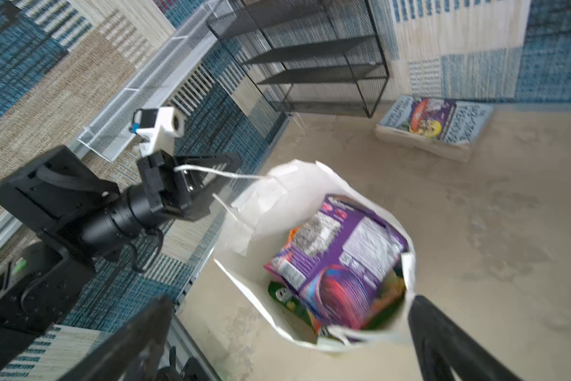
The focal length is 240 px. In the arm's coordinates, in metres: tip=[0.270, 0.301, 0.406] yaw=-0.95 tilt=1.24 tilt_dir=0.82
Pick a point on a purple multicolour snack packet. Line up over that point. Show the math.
Purple multicolour snack packet: at (333, 264)
Going straight down, the gripper lands at: (418, 375)
Error right in the image ≈ -0.042 m
Error up in the image ≈ 0.092 m
Image right, in the arm's axes = (cos(yaw), sin(yaw)) = (cos(-0.95), sin(-0.95)) = (0.582, -0.813)
Image up, in the arm's axes = (-sin(yaw), cos(yaw)) = (0.813, 0.582)
Move = error right × image right + error up × image up = -0.042 × (0.582, -0.813) + 0.092 × (0.813, 0.582) = (0.050, 0.088) m
New position = tip + move = (0.270, 0.301) + (0.050, 0.088) = (0.320, 0.389) m
Distance to move = √(0.050² + 0.088²) = 0.101 m
Lined up to begin with (within 0.02 m)? 0.101 ≥ 0.02, so no
